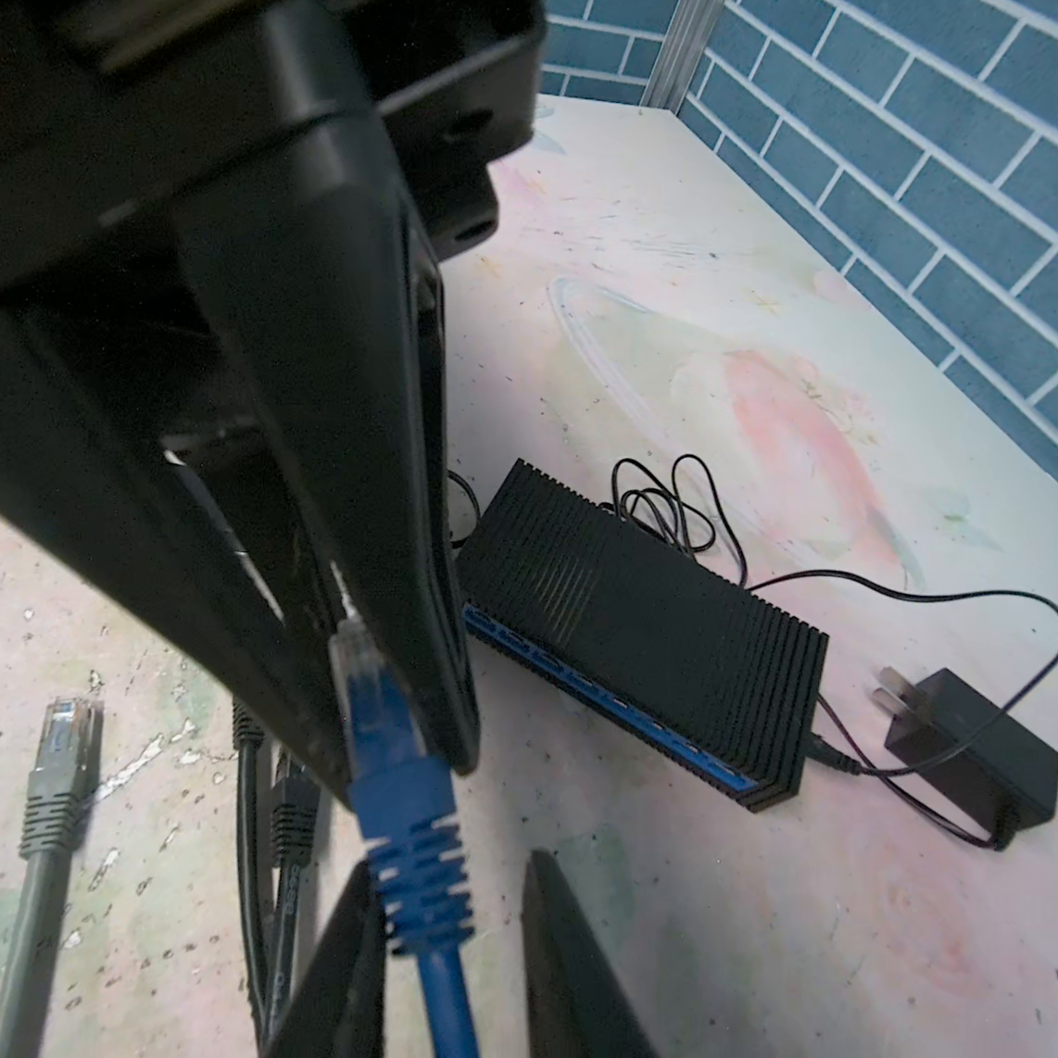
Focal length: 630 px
If the adapter got shoved away from the blue plug at <369, 707>, would it move to the right from the camera's view?
yes
Sweeping the grey plug at <61, 764> away from the switch means moving it which way in the image, left or right?
left
If this photo were printed on clear film and viewed from the front, would the adapter be on the left or right of the grey plug at <61, 764>?
right
Which arrow key, right or left, moves a cursor on this image from the blue plug at <369, 707> toward the switch?
right
